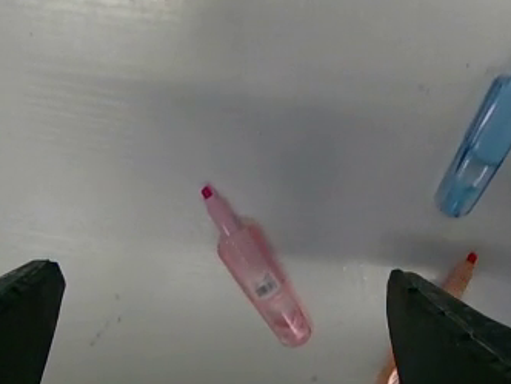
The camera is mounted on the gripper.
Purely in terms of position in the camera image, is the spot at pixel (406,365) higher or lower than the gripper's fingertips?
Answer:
The spot at pixel (406,365) is lower in the camera image.
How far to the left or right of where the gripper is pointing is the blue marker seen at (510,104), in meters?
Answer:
Close to 0.152 m right.
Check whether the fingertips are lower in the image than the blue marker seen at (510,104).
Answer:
Yes.
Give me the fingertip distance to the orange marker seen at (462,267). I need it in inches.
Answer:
I estimate 10.4 in.
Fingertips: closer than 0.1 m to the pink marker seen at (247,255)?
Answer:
No
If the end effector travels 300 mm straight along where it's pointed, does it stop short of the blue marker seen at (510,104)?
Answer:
No
